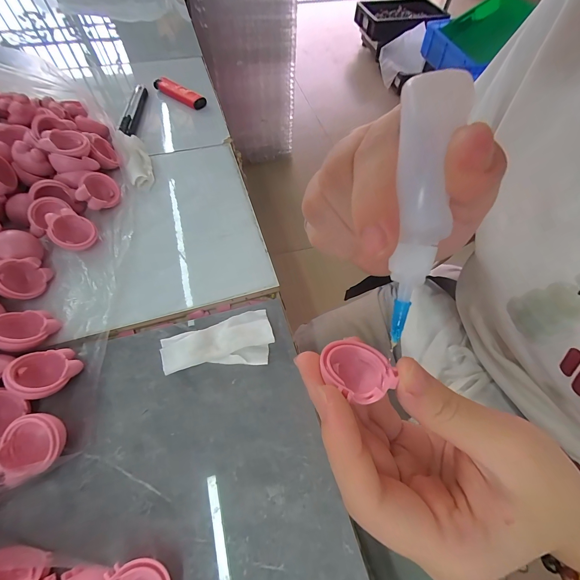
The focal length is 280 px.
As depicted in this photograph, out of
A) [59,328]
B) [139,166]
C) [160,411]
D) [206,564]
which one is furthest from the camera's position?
[139,166]

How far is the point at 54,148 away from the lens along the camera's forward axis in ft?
0.752

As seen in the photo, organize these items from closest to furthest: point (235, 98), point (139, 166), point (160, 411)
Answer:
point (160, 411)
point (139, 166)
point (235, 98)

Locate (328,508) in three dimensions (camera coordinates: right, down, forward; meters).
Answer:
(0.020, 0.115, 0.149)

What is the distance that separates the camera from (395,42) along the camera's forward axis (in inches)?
76.02

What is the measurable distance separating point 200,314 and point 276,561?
0.147m

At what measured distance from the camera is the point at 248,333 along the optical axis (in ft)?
0.631

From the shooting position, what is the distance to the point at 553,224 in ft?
0.591

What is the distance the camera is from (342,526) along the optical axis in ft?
0.476

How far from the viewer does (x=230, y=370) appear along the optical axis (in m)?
0.183

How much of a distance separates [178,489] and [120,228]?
19.7 cm

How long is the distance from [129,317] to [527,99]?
0.991 feet

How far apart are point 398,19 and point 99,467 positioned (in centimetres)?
299.0

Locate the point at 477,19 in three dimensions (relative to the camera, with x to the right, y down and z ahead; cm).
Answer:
(106.4, -153.4, 160.5)

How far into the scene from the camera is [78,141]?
244mm

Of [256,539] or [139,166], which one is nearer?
[256,539]

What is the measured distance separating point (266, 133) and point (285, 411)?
151.0cm

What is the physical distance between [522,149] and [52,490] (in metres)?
0.350

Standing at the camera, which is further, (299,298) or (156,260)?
(299,298)

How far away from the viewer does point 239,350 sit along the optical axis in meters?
0.186

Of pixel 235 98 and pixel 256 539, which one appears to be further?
pixel 235 98

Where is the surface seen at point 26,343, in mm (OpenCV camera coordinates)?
(-160, 33, 172)

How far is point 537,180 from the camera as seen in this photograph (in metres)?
0.186
